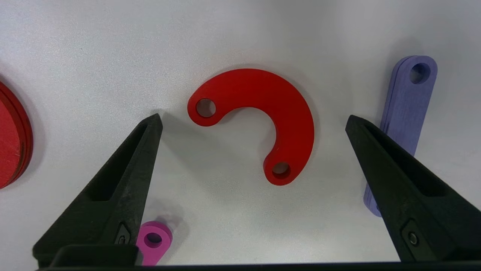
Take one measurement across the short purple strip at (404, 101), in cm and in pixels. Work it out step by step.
Actual span ≈ 2.0 cm
Opposite edges: (386, 96), (427, 107)
Span in pixels = √((427 − 386)² + (107 − 96)²) = 42 px
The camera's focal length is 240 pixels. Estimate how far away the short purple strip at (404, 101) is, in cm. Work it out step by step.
Depth = focal length × actual span ÷ span in pixels = 240 × 2.0 ÷ 42 = 11.4 cm
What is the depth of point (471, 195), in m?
0.14
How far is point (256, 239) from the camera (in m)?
0.15
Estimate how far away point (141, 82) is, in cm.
12.1
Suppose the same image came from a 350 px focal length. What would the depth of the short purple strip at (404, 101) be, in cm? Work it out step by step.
Depth = focal length × actual span ÷ span in pixels = 350 × 2.0 ÷ 42 = 16.7 cm
